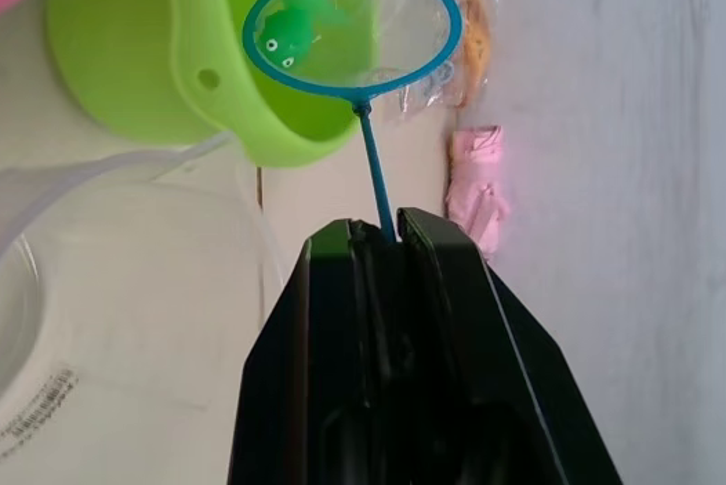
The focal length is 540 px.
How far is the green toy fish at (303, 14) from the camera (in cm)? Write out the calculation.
Physical span ≈ 2.0 cm
Opposite edges: (277, 11), (334, 19)
Span in pixels = √((334 - 277)² + (19 - 11)²) = 58 px
Distance from the camera = focal length · physical span / span in pixels = 540 · 2.0 / 58 = 18.6 cm
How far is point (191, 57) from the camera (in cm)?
16.3
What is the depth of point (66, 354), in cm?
21.5
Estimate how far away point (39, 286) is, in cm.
20.2
